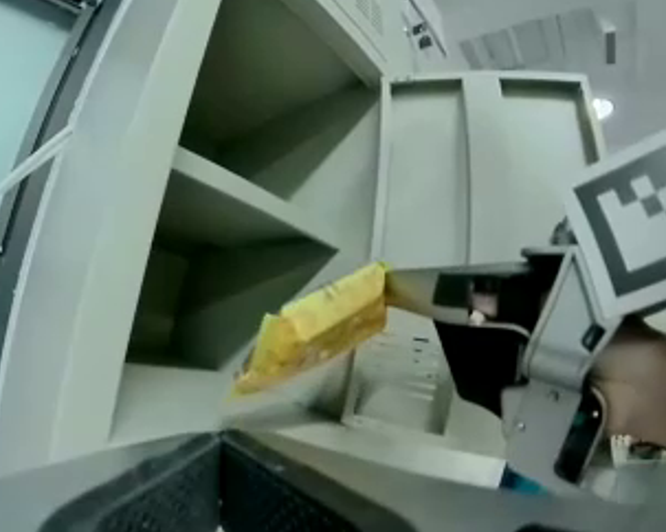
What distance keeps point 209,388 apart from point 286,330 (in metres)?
0.238

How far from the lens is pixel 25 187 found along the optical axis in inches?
20.75

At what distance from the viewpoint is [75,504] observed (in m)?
0.045

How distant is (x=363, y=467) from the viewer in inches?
3.34

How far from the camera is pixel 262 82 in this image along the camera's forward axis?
1.511 feet

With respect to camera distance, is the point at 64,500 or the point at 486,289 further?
the point at 486,289

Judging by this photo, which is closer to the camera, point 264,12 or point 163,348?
point 264,12

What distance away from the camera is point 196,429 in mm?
198

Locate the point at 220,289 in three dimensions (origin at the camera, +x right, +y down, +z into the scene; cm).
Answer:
(-18.3, 3.9, 52.8)

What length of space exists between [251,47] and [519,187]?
0.359m

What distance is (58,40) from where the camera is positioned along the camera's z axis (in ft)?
1.952

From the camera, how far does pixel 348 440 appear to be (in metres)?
0.324

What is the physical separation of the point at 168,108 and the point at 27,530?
0.203 metres

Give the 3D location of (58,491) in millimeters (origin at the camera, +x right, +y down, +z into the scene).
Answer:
(-57, 53, 48)

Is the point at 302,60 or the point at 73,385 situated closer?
the point at 73,385

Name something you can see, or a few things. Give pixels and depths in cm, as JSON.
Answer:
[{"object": "packet", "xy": [319, 328], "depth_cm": 18.4}]

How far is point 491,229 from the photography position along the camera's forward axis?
34.7 centimetres

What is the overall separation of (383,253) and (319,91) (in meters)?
0.277
